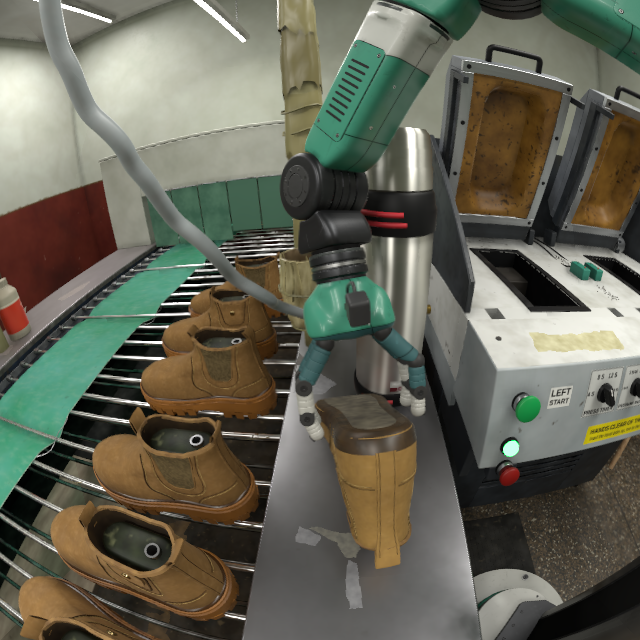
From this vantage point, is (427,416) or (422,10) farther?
(427,416)

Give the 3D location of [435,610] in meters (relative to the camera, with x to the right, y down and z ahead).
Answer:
(0.128, 0.321, 0.248)

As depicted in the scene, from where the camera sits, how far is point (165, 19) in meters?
1.669

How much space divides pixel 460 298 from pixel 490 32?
2.651 meters

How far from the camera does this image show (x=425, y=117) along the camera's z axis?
80.97 inches

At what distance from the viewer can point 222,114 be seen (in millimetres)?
2131

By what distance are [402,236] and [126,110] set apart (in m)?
2.969

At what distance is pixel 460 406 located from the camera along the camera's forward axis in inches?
21.19

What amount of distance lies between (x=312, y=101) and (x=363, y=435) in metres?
0.503

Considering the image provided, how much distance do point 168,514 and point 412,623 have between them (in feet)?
1.628

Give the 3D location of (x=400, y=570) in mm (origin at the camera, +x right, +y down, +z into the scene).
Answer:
(94, 293, 300)

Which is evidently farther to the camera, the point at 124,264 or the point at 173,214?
the point at 124,264

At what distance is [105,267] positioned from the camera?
54.99 inches

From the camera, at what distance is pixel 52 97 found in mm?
1730

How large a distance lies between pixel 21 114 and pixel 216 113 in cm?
170.0

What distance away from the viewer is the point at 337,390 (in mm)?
592

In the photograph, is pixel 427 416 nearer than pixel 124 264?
Yes

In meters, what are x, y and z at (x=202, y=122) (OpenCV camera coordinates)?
(-0.927, -1.559, 2.163)

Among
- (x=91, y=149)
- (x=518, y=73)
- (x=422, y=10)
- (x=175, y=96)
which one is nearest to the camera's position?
(x=422, y=10)

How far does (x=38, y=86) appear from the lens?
1.527 meters

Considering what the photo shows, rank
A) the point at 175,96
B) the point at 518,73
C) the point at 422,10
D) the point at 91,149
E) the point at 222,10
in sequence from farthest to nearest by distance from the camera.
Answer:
the point at 91,149, the point at 175,96, the point at 222,10, the point at 518,73, the point at 422,10

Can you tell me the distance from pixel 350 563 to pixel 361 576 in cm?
2.2

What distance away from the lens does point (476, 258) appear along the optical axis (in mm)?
763
